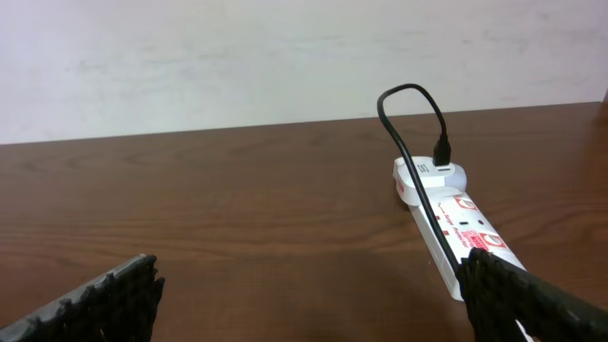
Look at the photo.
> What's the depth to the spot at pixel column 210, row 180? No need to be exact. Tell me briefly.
The spot at pixel column 210, row 180 sits about 462 mm away.
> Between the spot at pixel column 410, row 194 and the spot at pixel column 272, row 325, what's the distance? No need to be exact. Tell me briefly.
approx 196 mm
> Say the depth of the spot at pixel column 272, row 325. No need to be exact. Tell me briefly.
Its depth is about 255 mm.
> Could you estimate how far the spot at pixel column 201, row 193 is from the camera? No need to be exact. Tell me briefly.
About 434 mm.
